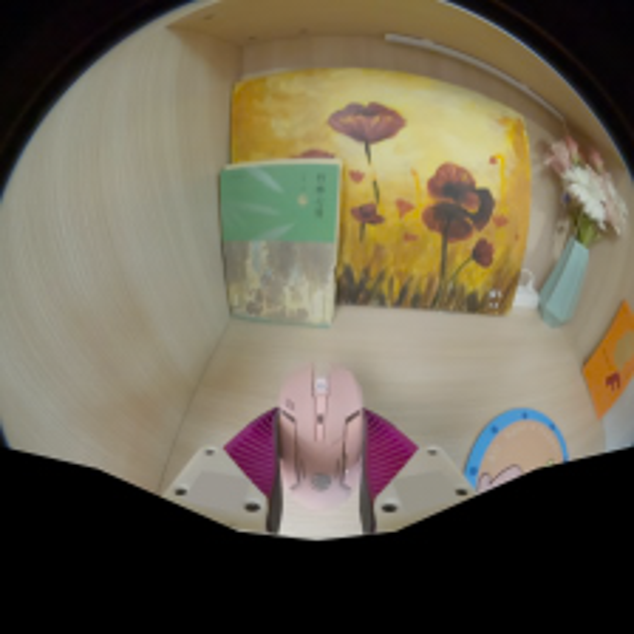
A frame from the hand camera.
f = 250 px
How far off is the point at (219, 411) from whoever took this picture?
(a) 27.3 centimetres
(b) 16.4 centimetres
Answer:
a
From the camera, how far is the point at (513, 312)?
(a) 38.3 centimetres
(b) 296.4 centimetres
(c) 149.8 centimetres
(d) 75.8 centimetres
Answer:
a
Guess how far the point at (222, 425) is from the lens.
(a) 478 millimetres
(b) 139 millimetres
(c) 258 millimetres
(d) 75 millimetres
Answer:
c
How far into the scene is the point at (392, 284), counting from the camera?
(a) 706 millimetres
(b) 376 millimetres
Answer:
b
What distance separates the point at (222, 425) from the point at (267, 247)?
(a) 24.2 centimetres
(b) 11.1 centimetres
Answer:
a
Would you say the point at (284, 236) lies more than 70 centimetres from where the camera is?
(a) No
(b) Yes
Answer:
a
